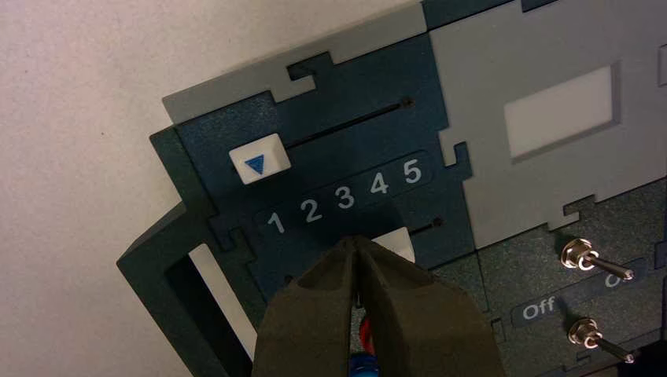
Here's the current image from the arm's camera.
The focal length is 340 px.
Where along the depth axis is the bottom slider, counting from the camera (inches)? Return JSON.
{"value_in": 5.8}
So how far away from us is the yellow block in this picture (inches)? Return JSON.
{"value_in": null}
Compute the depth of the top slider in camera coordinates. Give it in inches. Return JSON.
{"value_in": 4.5}
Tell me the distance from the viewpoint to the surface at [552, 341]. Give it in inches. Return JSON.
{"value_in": 7.3}
